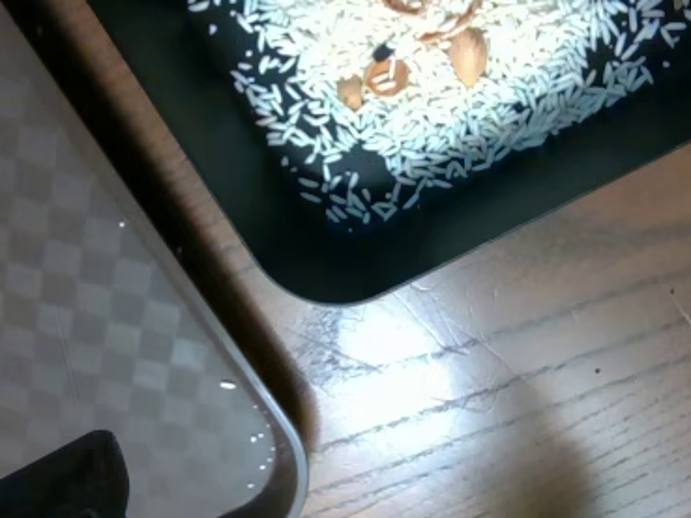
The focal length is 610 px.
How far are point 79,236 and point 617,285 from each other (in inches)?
7.52

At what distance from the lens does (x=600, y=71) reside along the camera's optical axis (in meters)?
0.182

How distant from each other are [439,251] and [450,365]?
0.224 ft

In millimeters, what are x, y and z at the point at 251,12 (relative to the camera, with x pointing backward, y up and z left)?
(-189, 76, 28)

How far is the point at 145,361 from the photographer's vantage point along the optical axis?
0.237 meters

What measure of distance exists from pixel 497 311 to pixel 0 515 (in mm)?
174

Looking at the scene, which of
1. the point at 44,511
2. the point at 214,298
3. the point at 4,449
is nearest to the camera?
the point at 44,511

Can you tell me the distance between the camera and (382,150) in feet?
0.654

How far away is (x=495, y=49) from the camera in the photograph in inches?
7.17

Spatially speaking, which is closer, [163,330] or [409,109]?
[409,109]

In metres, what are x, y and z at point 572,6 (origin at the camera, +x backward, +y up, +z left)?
(-0.176, 0.076, -0.068)

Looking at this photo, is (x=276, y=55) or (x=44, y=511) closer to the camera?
(x=44, y=511)

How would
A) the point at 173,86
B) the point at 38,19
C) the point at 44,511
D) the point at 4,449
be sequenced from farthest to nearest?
the point at 4,449, the point at 38,19, the point at 173,86, the point at 44,511

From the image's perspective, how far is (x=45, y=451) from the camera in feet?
0.839

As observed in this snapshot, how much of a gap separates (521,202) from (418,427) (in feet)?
0.355

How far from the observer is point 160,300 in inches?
8.96

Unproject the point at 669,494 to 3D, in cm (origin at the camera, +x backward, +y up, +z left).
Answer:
(-23.7, -9.8, -13.4)

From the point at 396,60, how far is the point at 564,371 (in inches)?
5.08

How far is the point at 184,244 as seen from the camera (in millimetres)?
224

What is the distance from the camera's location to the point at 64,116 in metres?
0.207

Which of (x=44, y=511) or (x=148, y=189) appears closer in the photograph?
(x=44, y=511)

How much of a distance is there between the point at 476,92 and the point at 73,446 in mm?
149

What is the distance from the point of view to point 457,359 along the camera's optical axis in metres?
0.227
